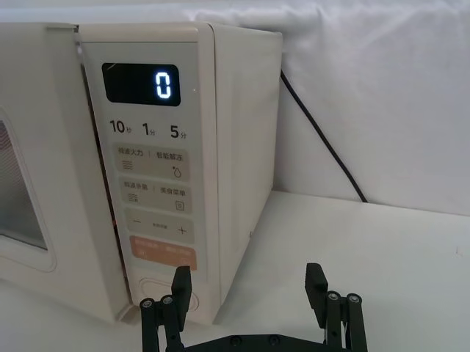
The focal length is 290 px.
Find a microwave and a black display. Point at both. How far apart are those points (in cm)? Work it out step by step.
Microwave: at (137, 127), depth ≈ 19.0 cm
Black display: at (131, 83), depth ≈ 17.8 cm
Offset in the image plane ≈ 2.5 cm
Depth offset = 19.0 - 17.8 = 1.2 cm
Distance = √(offset in the image plane² + depth offset²) = √(2.5² + 1.2²) = 2.8 cm
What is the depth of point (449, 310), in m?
0.291
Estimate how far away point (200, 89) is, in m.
0.167
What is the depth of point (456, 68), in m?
0.364
